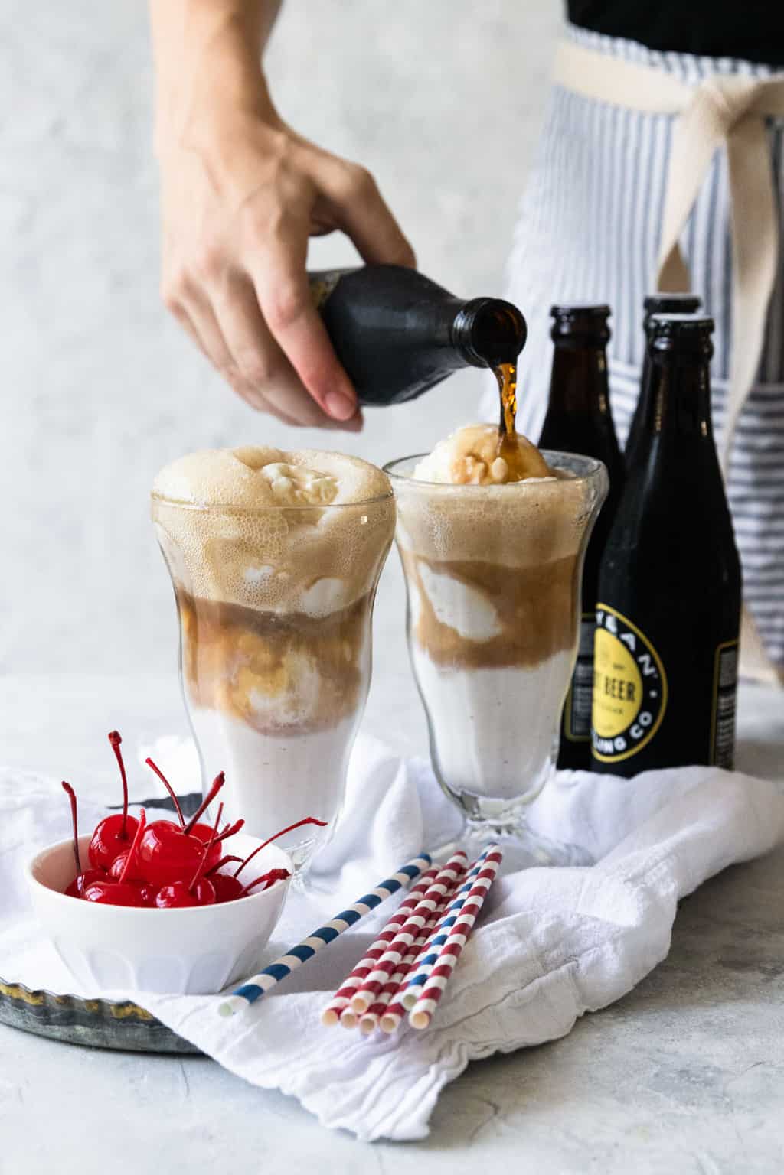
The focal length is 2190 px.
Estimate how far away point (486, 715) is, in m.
0.99
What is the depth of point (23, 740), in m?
1.14
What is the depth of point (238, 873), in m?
0.85
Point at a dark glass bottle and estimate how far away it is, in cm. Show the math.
Position in the image: (592, 440)
Edges: (582, 306), (582, 764)
Size in pixels = 764 - 306 = 458 px
Actual size ≈ 23.4 cm
Distance from the camera = focal length · actual size / size in pixels = 2190 · 23.4 / 458 = 111.9 cm
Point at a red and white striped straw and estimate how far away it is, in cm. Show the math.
Position in the image: (432, 946)
Edges: (386, 1030), (489, 845)
Size in pixels = √((489 - 386)² + (1030 - 845)²) = 212 px
Actual size ≈ 8.1 cm
Distance from the camera = focal length · actual size / size in pixels = 2190 · 8.1 / 212 = 83.7 cm
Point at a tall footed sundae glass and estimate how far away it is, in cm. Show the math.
Position in the image: (495, 620)
Edges: (488, 425), (513, 866)
Size in pixels = √((513 - 488)² + (866 - 425)²) = 442 px
Actual size ≈ 19.7 cm
Distance from the camera = focal length · actual size / size in pixels = 2190 · 19.7 / 442 = 97.6 cm
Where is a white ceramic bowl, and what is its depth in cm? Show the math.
Position in the image: (156, 933)
Edges: (41, 924), (269, 933)
Size in pixels = √((269 - 41)² + (933 - 924)²) = 228 px
Actual size ≈ 8.4 cm
Distance from the camera = focal length · actual size / size in pixels = 2190 · 8.4 / 228 = 80.7 cm
